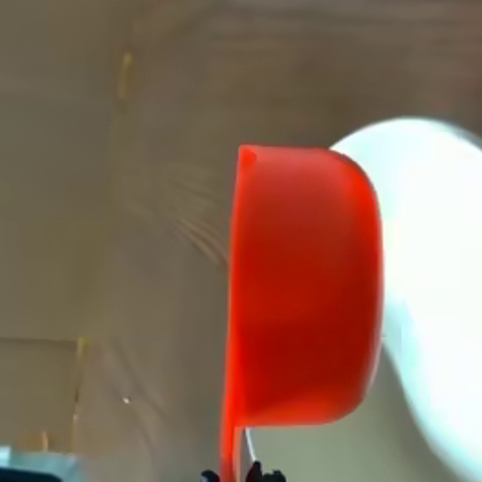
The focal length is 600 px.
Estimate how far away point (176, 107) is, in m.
0.689
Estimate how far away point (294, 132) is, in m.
0.454
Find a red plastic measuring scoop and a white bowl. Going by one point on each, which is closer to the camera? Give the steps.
Red plastic measuring scoop: pixel (305, 248), depth: about 9.7 cm
White bowl: pixel (479, 462), depth: about 23.2 cm
Comparison: 9.7 < 23.2
Answer: red plastic measuring scoop
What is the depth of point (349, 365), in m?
0.098
